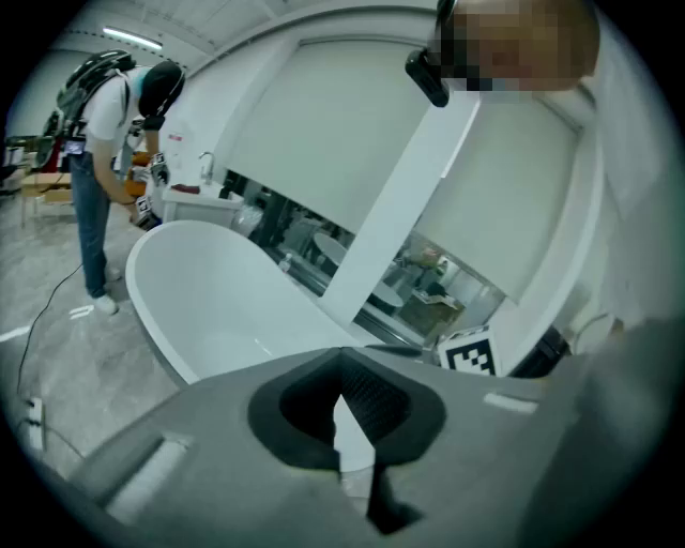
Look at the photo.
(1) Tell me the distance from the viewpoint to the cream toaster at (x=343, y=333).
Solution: Not in frame.
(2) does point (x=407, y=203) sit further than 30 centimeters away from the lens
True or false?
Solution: True.
